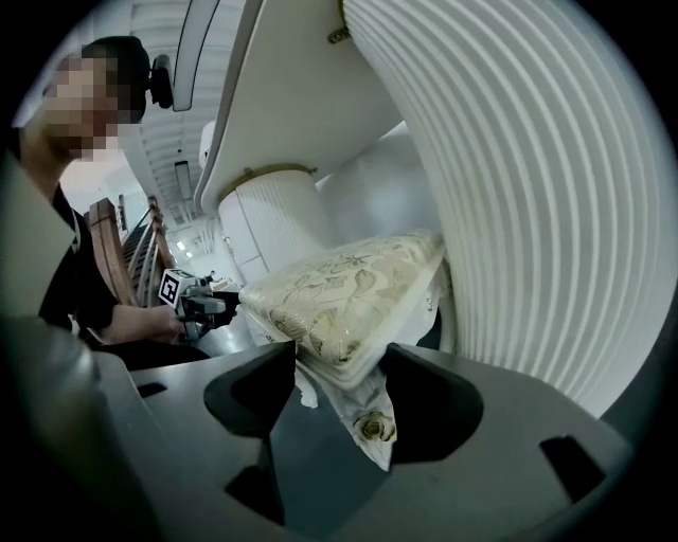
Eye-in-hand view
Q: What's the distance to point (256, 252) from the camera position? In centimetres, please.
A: 45.9
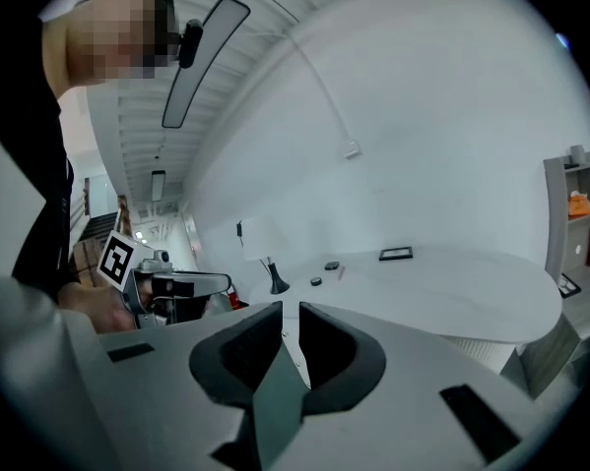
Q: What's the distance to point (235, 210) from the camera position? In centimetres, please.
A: 159.4
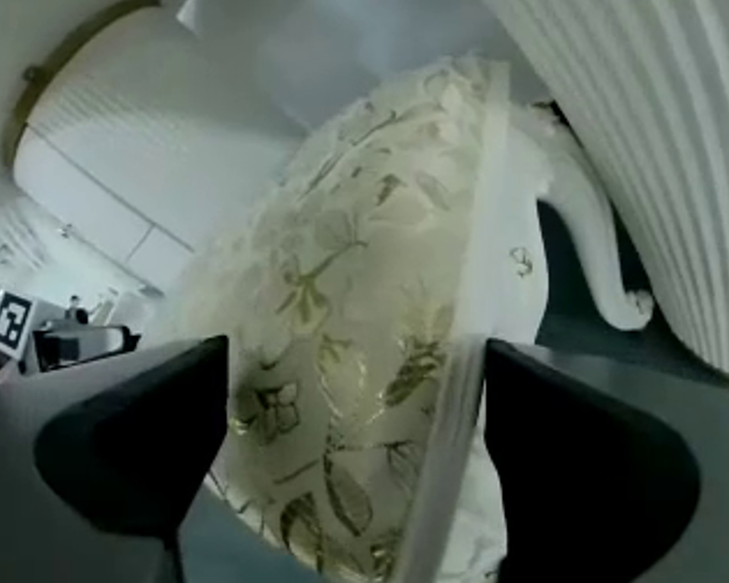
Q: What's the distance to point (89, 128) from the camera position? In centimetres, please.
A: 32.5
